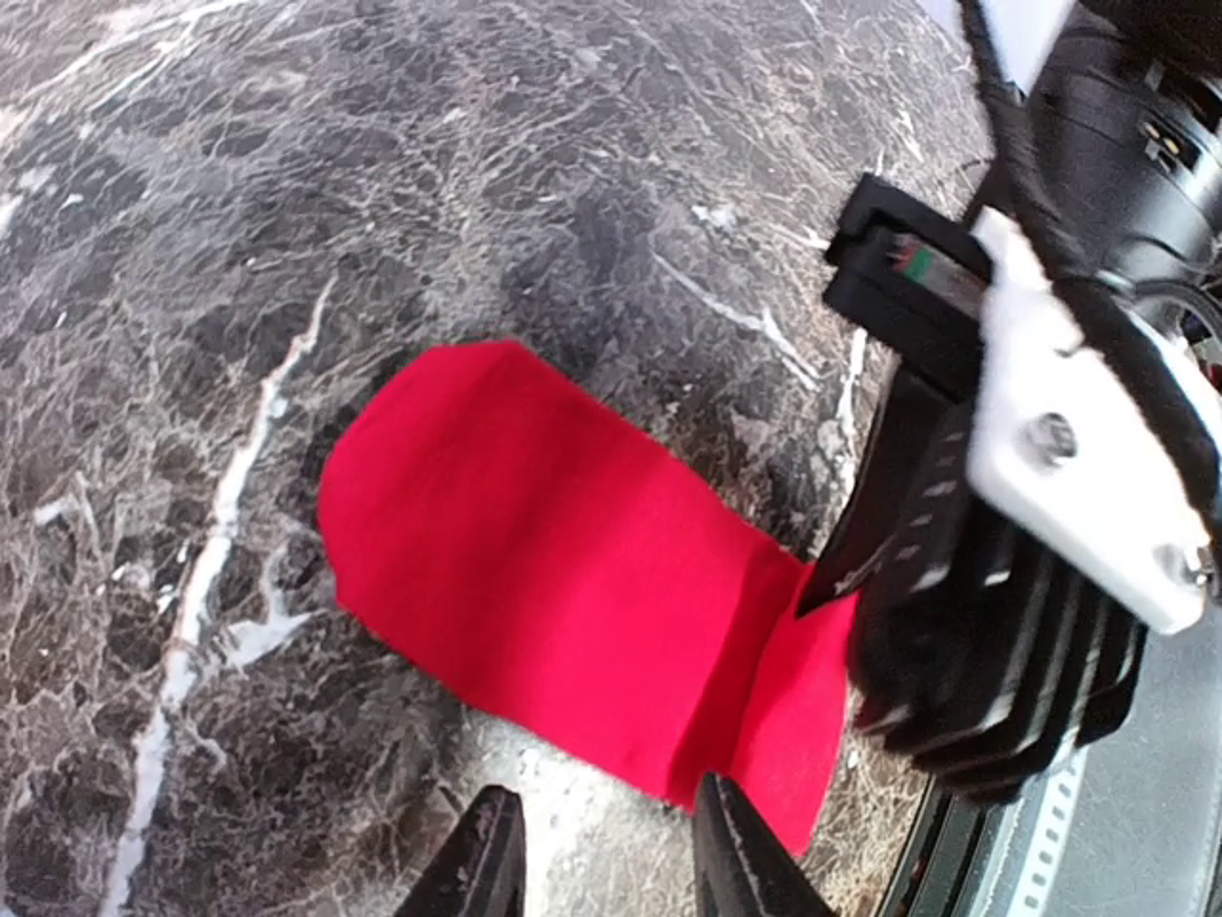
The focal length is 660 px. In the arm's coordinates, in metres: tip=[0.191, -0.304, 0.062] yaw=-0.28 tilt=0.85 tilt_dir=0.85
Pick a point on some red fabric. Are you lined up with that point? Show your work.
Red fabric: at (520, 539)
Spot straight below the gripper: (502, 762)
Gap right in the image ≈ 0.002 m
Gap up in the image ≈ 0.051 m
Image right, in the arm's axes = (cos(yaw), sin(yaw)) = (cos(-0.28), sin(-0.28)) = (0.961, -0.276)
Image up, in the arm's axes = (-sin(yaw), cos(yaw)) = (0.276, 0.961)
Move = gap right * image right + gap up * image up = 0.002 * (0.961, -0.276) + 0.051 * (0.276, 0.961) = (0.016, 0.048) m
Target = tip + move = (0.191, -0.304) + (0.016, 0.048) = (0.207, -0.256) m
Distance to move = sqrt(0.016^2 + 0.048^2) = 0.051 m
Lined up (within 0.02 m)? 0.051 >= 0.02, so no
